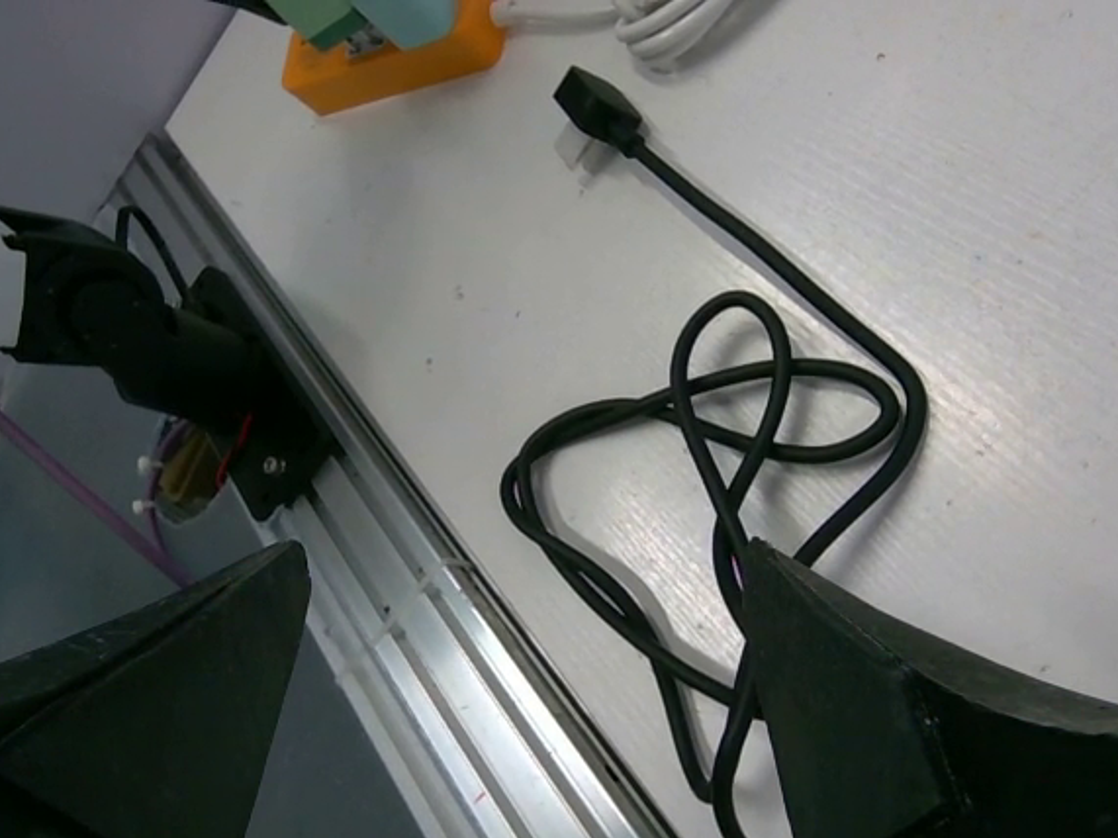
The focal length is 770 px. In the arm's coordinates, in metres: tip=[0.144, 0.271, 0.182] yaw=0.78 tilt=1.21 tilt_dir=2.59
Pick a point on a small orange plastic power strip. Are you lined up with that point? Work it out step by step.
Small orange plastic power strip: pixel (333, 79)
Going straight down, the gripper lands at: (789, 617)
Offset right in the picture ≈ -0.244 m
Offset up in the picture ≈ 0.337 m
Picture right, in the arm's axes = (cos(yaw), sin(yaw)) = (cos(0.78), sin(0.78)) = (0.711, 0.703)
Picture up, in the arm's axes = (-sin(yaw), cos(yaw)) = (-0.703, 0.711)
Move = offset right * picture right + offset up * picture up = -0.244 * (0.711, 0.703) + 0.337 * (-0.703, 0.711) = (-0.410, 0.068) m
New position = tip + move = (0.144, 0.271) + (-0.410, 0.068) = (-0.266, 0.339) m
Distance to move = sqrt((-0.410)^2 + 0.068^2) = 0.416 m
Lined up (within 0.02 m)? 0.416 >= 0.02, so no
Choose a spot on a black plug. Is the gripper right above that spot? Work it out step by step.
Black plug: pixel (604, 116)
Going straight down, the gripper lands at: (789, 617)
Offset right in the picture ≈ -0.057 m
Offset up in the picture ≈ 0.227 m
Picture right, in the arm's axes = (cos(yaw), sin(yaw)) = (cos(0.78), sin(0.78)) = (0.711, 0.703)
Picture up, in the arm's axes = (-sin(yaw), cos(yaw)) = (-0.703, 0.711)
Move = offset right * picture right + offset up * picture up = -0.057 * (0.711, 0.703) + 0.227 * (-0.703, 0.711) = (-0.200, 0.121) m
New position = tip + move = (0.144, 0.271) + (-0.200, 0.121) = (-0.056, 0.392) m
Distance to move = sqrt((-0.200)^2 + 0.121^2) = 0.234 m
Lined up (within 0.02 m)? 0.234 >= 0.02, so no
